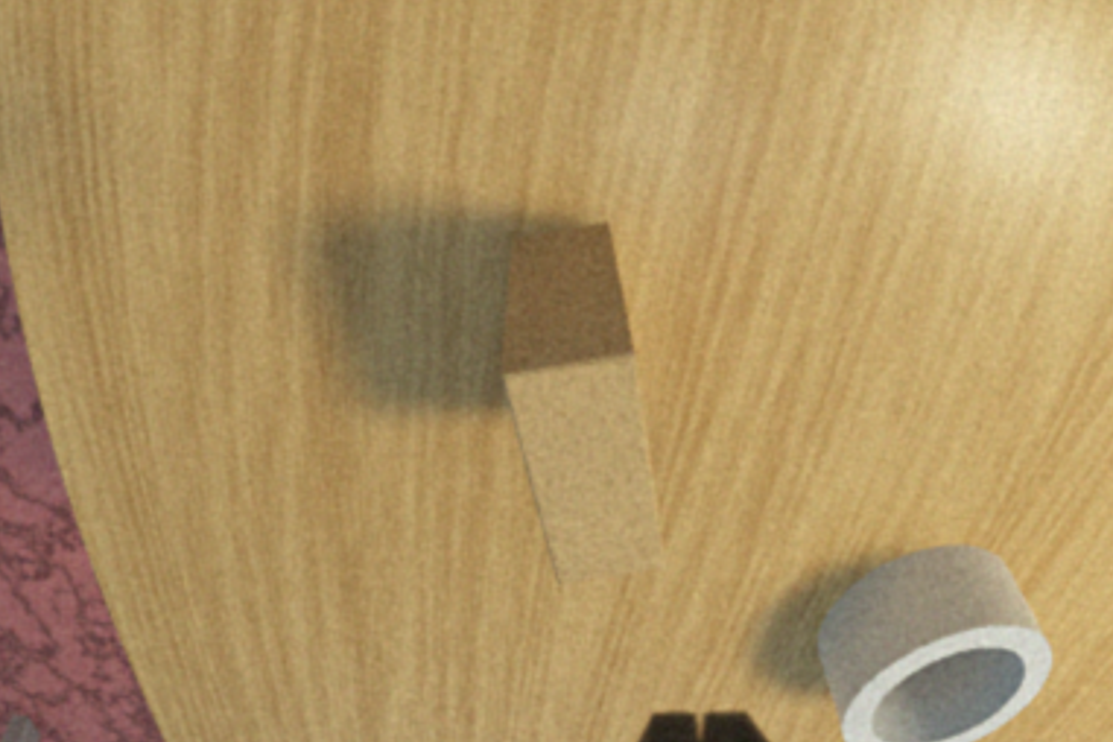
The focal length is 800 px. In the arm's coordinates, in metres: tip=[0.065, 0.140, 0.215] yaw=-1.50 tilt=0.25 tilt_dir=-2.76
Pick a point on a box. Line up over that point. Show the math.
Box: pixel (579, 404)
Spot straight below the gripper: (604, 208)
Offset right in the image ≈ -0.010 m
Offset up in the image ≈ -0.016 m
Image right, in the arm's axes = (cos(yaw), sin(yaw)) = (cos(-1.50), sin(-1.50)) = (0.071, -0.997)
Image up, in the arm's axes = (-sin(yaw), cos(yaw)) = (0.997, 0.071)
Move = offset right × image right + offset up × image up = -0.010 × (0.071, -0.997) + (-0.016) × (0.997, 0.071) = (-0.017, 0.009) m
New position = tip + move = (0.065, 0.140) + (-0.017, 0.009) = (0.048, 0.149) m
Distance to move = √((-0.017)² + 0.009²) = 0.019 m
Lined up to begin with (within 0.02 m)? 0.019 < 0.02, so yes
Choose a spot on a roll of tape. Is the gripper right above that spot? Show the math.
Roll of tape: pixel (924, 626)
Spot straight below the gripper: (604, 208)
Offset right in the image ≈ 0.127 m
Offset up in the image ≈ -0.156 m
Image right, in the arm's axes = (cos(yaw), sin(yaw)) = (cos(-1.50), sin(-1.50)) = (0.071, -0.997)
Image up, in the arm's axes = (-sin(yaw), cos(yaw)) = (0.997, 0.071)
Move = offset right × image right + offset up × image up = 0.127 × (0.071, -0.997) + (-0.156) × (0.997, 0.071) = (-0.147, -0.138) m
New position = tip + move = (0.065, 0.140) + (-0.147, -0.138) = (-0.082, 0.002) m
Distance to move = √((-0.147)² + (-0.138)²) = 0.202 m
Lined up (within 0.02 m)? 0.202 ≥ 0.02, so no
